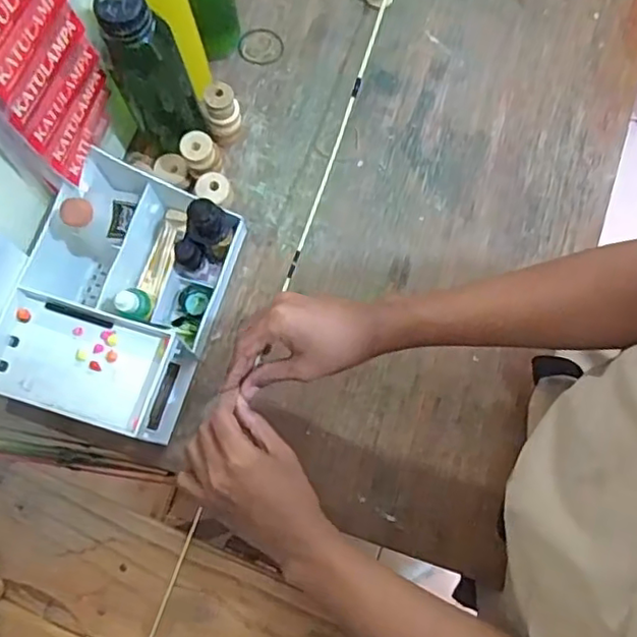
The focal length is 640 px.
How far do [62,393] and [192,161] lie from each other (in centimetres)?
24.6

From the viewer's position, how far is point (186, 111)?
630 millimetres

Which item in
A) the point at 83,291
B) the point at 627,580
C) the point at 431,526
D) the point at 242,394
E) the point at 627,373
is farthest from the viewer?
the point at 83,291

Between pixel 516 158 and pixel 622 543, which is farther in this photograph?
pixel 516 158

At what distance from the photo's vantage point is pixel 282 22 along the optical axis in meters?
0.724

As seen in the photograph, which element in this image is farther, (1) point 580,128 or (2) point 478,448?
(1) point 580,128

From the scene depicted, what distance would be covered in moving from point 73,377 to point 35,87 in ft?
0.739

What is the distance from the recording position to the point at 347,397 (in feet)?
1.999

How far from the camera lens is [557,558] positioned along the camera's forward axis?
347 millimetres

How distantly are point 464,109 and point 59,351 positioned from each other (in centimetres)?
48.0

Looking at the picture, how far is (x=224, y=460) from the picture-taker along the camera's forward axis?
458 mm

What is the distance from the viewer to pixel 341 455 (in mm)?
595

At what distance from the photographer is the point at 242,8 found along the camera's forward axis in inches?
29.74

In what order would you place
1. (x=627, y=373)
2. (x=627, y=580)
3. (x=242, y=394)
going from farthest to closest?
1. (x=242, y=394)
2. (x=627, y=373)
3. (x=627, y=580)

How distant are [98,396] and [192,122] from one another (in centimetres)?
28.3

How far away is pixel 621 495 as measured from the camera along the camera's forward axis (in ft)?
1.052

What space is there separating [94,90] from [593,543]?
1.688 feet

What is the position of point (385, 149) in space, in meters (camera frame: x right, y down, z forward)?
(0.071, -0.180, 0.680)

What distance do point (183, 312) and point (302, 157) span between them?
0.209 metres

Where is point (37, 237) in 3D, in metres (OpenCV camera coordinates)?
(-0.243, -0.070, 0.566)

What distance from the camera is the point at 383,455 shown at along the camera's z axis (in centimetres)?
59.5

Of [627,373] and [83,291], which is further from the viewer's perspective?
[83,291]

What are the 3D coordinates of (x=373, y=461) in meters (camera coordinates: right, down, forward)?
(0.052, 0.134, 0.594)
